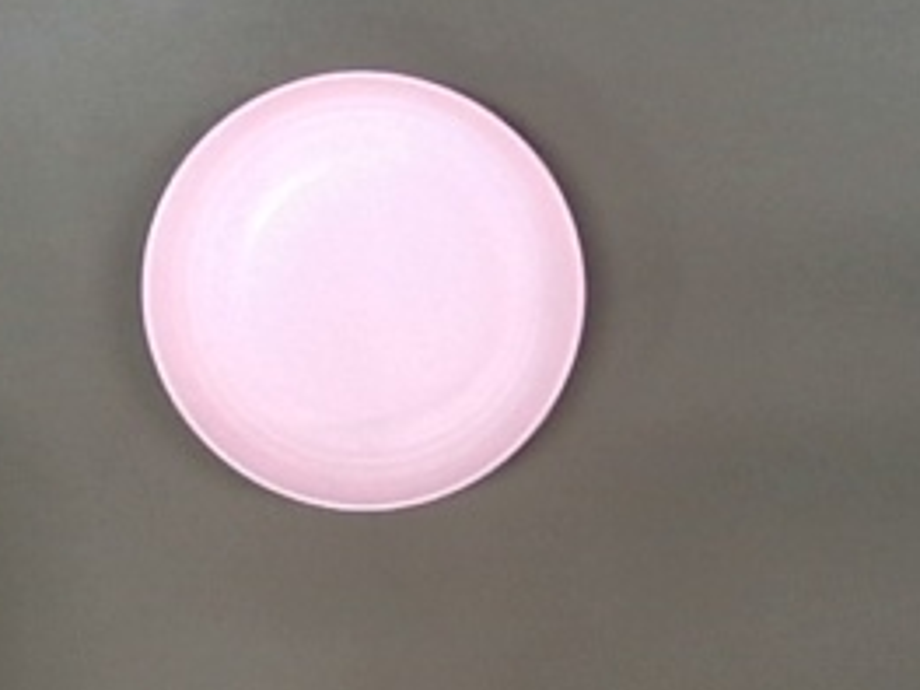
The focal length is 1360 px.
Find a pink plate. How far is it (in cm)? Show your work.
Position in the image: (362, 285)
Endpoints: (363, 71), (363, 509)
Size in the image = 509 - 71 = 438 px
Real size ≈ 19.9 cm
Depth = focal length * real size / size in the image = 1360 * 19.9 / 438 = 61.8 cm
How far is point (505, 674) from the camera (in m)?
0.66
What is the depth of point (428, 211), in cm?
62.2
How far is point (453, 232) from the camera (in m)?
0.62
